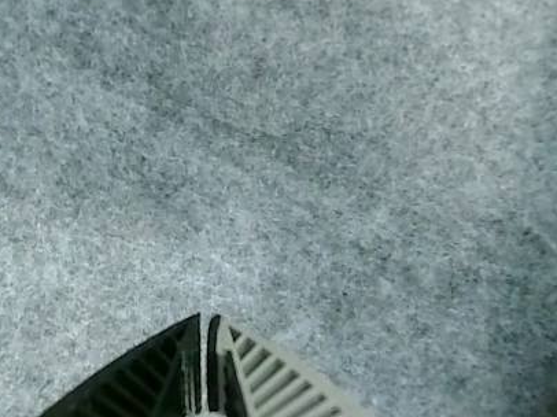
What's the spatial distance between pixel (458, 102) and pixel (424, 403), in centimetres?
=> 7.3 cm
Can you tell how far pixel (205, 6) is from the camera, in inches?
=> 5.4 in
